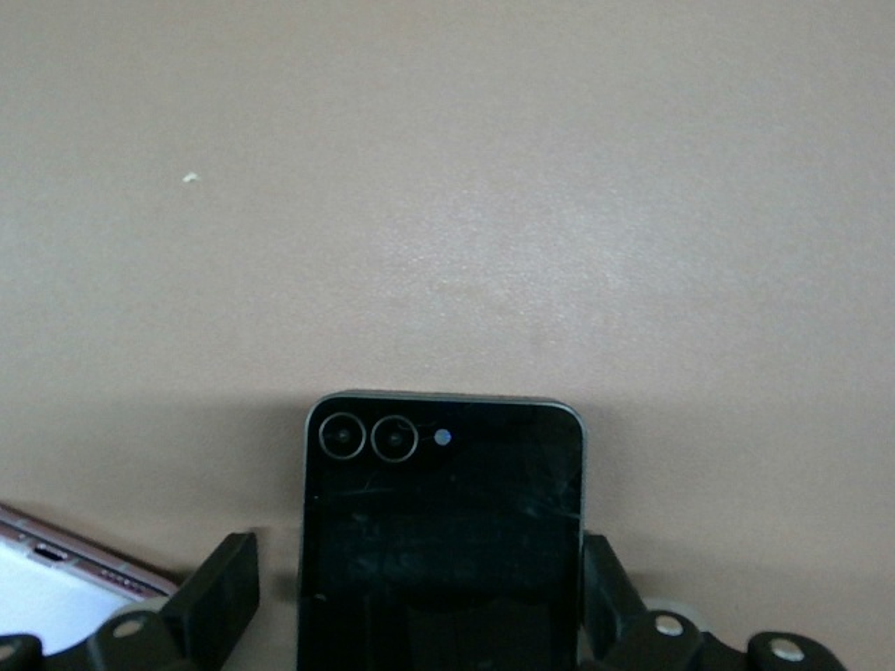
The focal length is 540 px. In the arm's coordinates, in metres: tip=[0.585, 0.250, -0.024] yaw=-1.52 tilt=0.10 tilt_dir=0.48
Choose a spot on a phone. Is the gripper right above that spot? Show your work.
Phone: at (442, 524)
Going straight down, the gripper lands at: (417, 546)
Gap right in the image ≈ 0.009 m
Gap up in the image ≈ 0.016 m
Image right, in the arm's axes = (cos(yaw), sin(yaw)) = (cos(-1.52), sin(-1.52)) = (0.051, -0.999)
Image up, in the arm's axes = (-sin(yaw), cos(yaw)) = (0.999, 0.051)
Move = gap right × image right + gap up × image up = 0.009 × (0.051, -0.999) + 0.016 × (0.999, 0.051) = (0.016, -0.008) m
New position = tip + move = (0.585, 0.250) + (0.016, -0.008) = (0.601, 0.242) m
Distance to move = √(0.016² + (-0.008)²) = 0.018 m
Lined up (within 0.02 m)? 0.018 < 0.02, so yes
